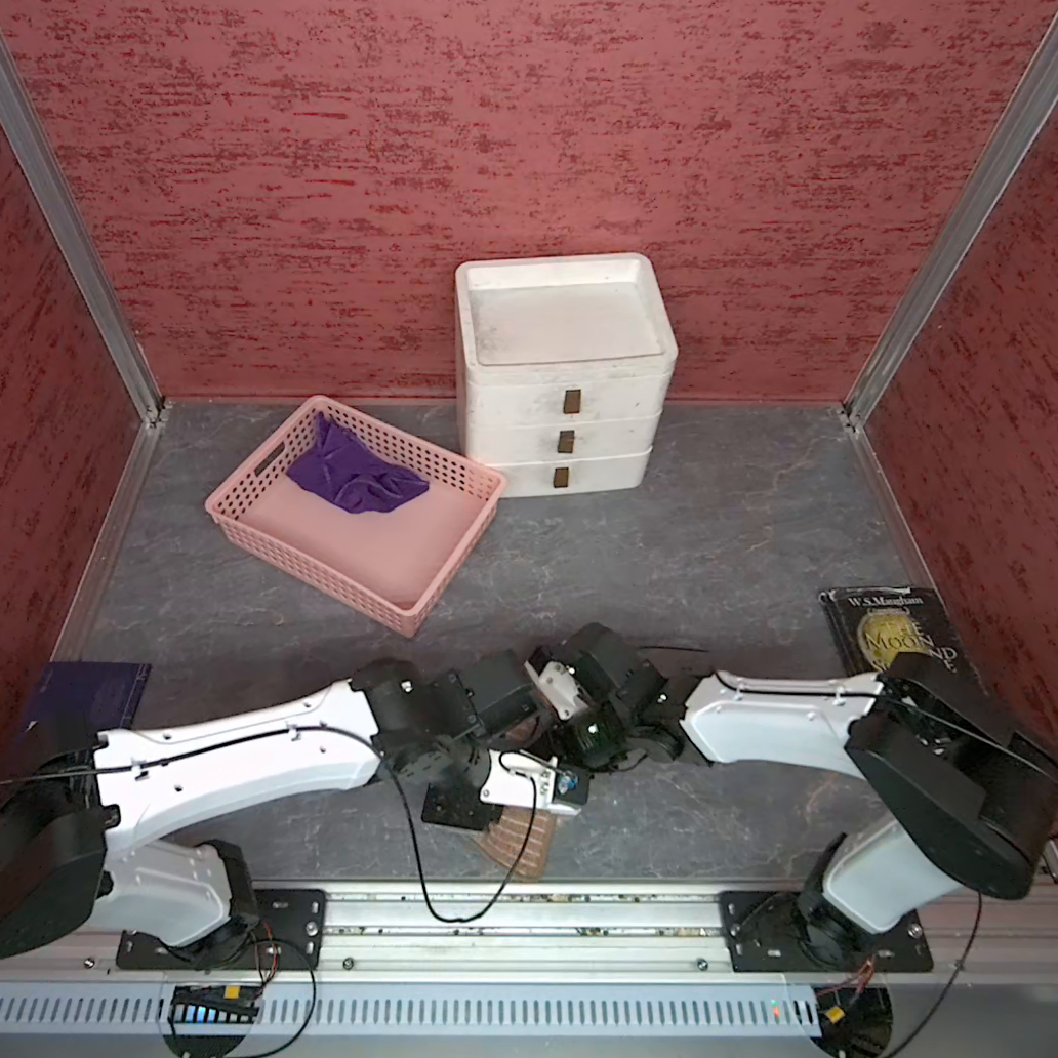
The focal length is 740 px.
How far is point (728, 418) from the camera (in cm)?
122.0
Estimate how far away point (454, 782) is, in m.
0.638
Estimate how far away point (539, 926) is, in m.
0.769
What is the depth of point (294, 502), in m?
1.103
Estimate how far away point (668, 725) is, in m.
0.654
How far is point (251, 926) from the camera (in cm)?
66.5
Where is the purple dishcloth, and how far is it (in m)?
(341, 470), 1.100 m
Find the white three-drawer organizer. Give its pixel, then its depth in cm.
(560, 409), 97.8 cm
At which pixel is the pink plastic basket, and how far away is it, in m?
(395, 565), 1.039 m
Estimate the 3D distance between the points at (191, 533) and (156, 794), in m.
0.676
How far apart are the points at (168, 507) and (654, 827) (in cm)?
78.8
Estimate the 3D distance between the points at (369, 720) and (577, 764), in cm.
33.5
